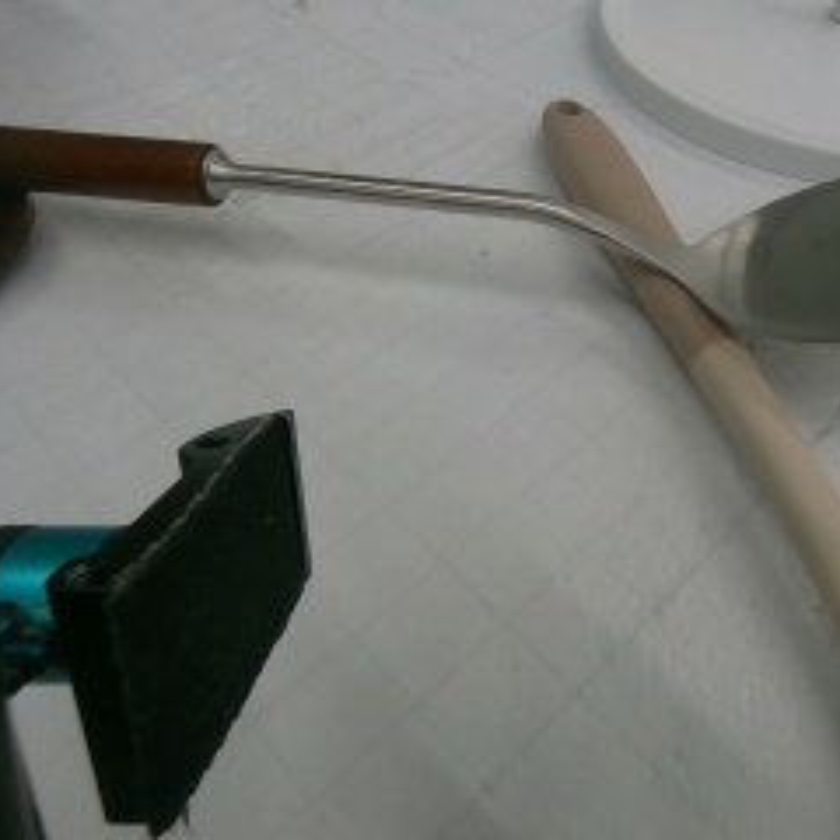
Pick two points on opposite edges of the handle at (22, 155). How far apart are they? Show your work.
Real size ≈ 1.7 cm
Opposite edges: (20, 191), (25, 132)
Apparent size = √((25 − 20)² + (191 − 132)²) = 59 px
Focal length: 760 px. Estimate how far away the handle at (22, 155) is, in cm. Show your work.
Depth = focal length × real size ÷ apparent size = 760 × 1.7 ÷ 59 = 21.9 cm
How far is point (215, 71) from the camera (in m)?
0.298
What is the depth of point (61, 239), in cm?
23.2
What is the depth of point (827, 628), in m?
0.153
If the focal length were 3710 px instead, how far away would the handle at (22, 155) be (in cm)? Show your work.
Depth = focal length × real size ÷ apparent size = 3710 × 1.7 ÷ 59 = 106.9 cm
